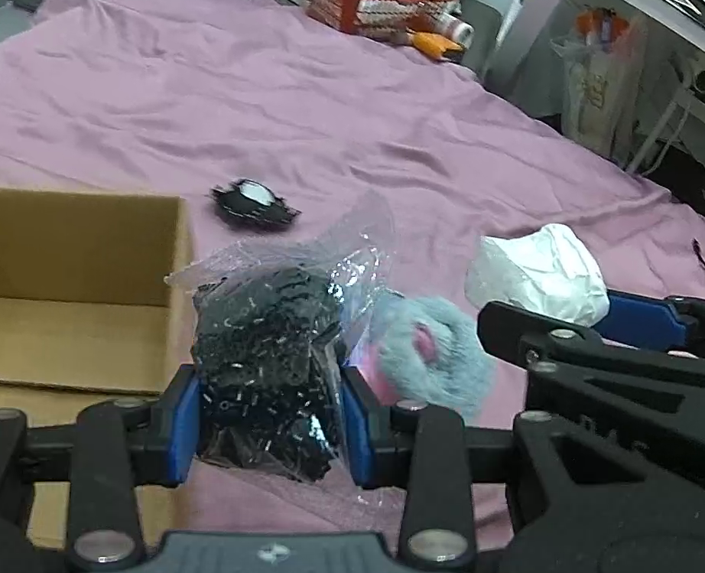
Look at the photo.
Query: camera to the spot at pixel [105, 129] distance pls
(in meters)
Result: about 0.452 m
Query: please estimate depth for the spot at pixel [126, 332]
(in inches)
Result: about 13.3 in
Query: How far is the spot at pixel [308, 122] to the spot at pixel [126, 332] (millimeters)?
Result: about 292 mm
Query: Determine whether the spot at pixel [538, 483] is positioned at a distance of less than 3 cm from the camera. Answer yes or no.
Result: no
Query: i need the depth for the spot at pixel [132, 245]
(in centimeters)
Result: about 31.8 cm
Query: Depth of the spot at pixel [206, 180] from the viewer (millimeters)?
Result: about 452 mm
